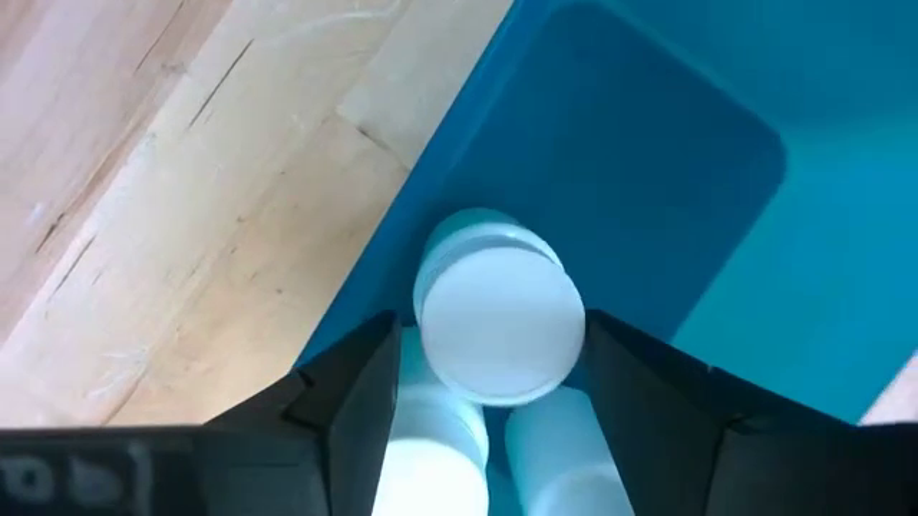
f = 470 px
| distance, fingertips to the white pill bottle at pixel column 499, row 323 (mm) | 11 |
